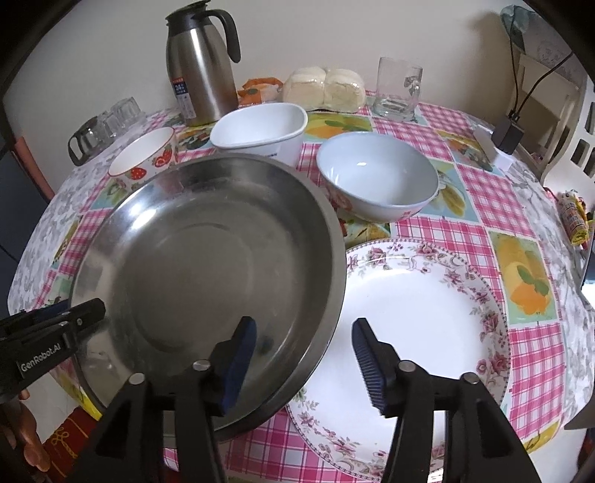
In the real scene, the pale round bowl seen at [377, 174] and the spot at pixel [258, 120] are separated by 17.5 cm, point to point.
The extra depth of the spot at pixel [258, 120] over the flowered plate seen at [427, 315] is 10.1 cm.
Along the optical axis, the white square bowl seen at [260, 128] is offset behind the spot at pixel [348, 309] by 10.3 cm.
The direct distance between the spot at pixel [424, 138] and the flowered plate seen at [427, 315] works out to 30.5 cm.
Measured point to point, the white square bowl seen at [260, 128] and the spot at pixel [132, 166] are 21.7 cm apart.
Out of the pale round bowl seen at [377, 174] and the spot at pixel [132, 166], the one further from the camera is the spot at pixel [132, 166].
